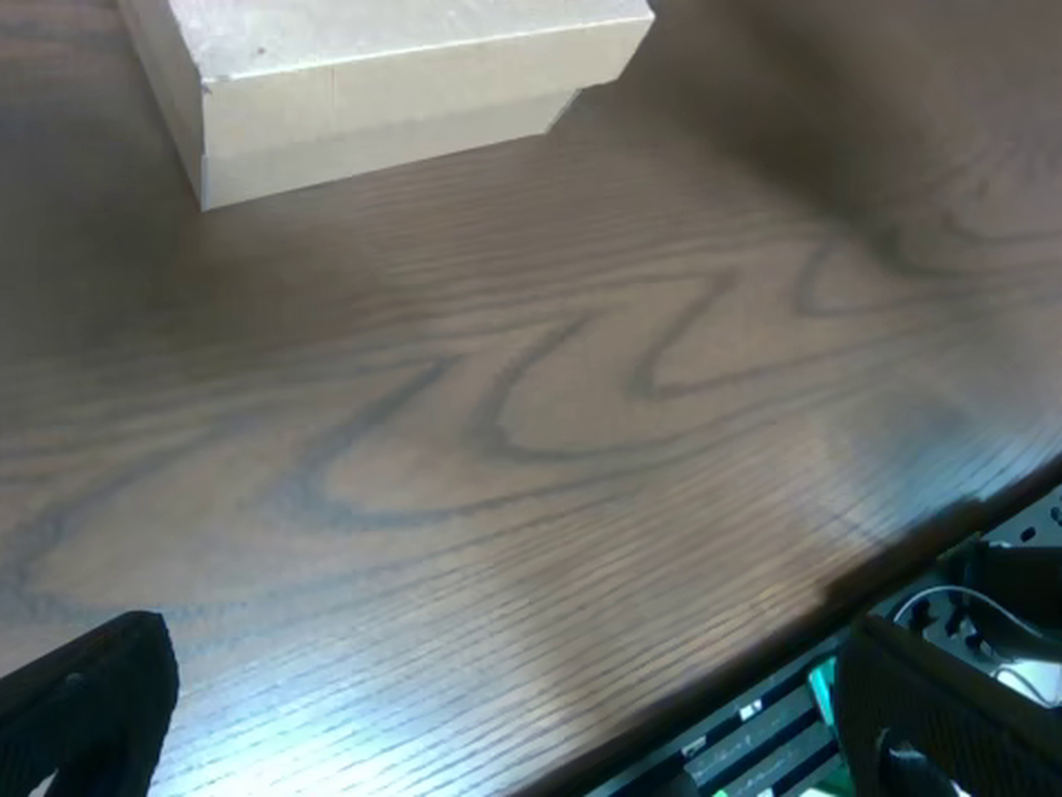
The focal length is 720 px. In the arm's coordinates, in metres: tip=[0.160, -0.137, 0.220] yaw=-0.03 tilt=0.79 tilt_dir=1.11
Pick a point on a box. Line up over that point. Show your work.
Box: at (313, 89)
Where the gripper would land: (281, 601)
Gap right in the picture ≈ -0.014 m (as if seen from straight overhead; perspective puts the point's pixel right of the landing spot)
Gap up in the picture ≈ 0.178 m
Picture right, in the arm's axes = (cos(yaw), sin(yaw)) = (cos(-0.03), sin(-0.03)) = (1.000, -0.030)
Picture up, in the arm's axes = (-sin(yaw), cos(yaw)) = (0.030, 1.000)
Move = gap right × picture right + gap up × picture up = -0.014 × (1.000, -0.030) + 0.178 × (0.030, 1.000) = (-0.009, 0.178) m
Goal = tip + move = (0.160, -0.137) + (-0.009, 0.178) = (0.151, 0.041) m
Distance to move = √((-0.009)² + 0.178²) = 0.178 m
Lined up already (within 0.02 m)? 0.178 ≥ 0.02, so no
